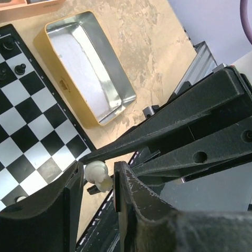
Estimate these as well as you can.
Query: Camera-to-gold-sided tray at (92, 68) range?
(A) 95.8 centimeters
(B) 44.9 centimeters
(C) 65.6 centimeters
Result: B
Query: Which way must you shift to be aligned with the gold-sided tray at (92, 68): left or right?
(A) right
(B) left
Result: B
